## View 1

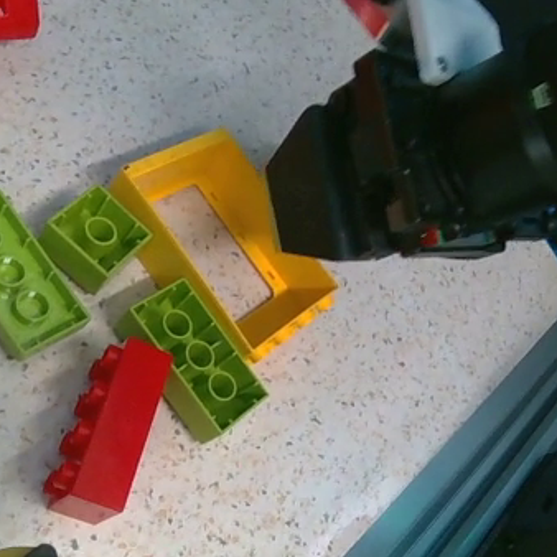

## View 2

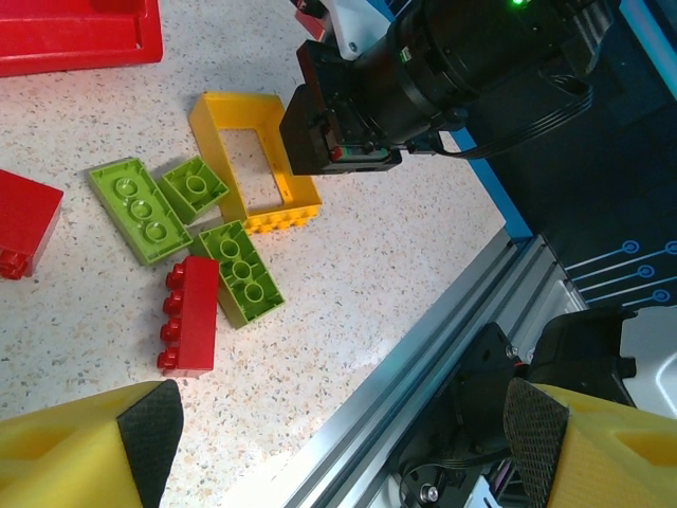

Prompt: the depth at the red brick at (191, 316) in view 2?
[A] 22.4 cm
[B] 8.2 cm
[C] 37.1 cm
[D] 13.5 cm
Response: A

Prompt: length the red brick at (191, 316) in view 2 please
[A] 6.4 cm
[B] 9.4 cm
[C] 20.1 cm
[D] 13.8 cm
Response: A

